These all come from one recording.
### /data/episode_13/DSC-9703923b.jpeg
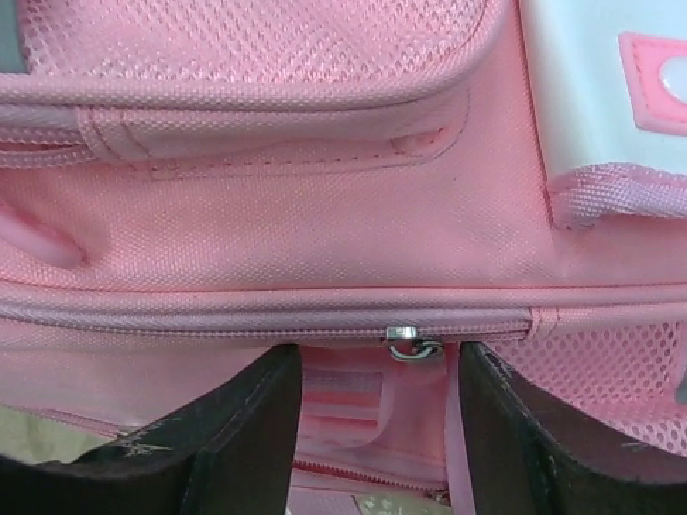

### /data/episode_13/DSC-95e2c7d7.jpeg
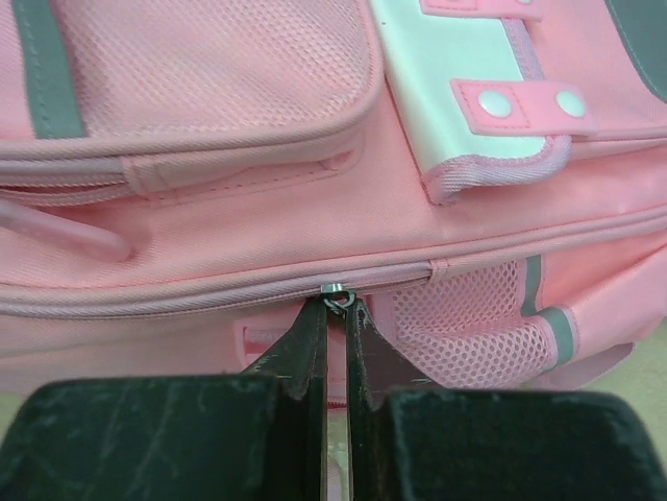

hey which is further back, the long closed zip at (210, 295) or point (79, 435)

the long closed zip at (210, 295)

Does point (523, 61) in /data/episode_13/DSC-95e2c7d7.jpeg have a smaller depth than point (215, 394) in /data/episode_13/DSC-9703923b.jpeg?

no

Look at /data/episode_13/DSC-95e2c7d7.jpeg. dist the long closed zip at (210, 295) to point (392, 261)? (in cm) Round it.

6 centimeters

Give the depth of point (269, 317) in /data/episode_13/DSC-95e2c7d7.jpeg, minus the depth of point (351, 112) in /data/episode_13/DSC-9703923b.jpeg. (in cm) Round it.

3 centimeters

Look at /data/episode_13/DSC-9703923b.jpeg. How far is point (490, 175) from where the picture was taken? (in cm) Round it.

12 centimeters

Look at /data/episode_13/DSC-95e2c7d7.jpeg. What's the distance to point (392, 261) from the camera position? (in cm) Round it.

13 centimeters

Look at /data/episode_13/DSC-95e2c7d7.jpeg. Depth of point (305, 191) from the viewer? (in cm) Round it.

13 centimeters

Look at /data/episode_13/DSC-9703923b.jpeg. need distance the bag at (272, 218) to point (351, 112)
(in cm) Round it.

3 centimeters

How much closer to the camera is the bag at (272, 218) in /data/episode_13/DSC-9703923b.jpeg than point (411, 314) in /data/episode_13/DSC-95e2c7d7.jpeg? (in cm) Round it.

3 centimeters

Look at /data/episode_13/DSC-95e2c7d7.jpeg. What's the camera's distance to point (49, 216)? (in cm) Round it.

11 centimeters

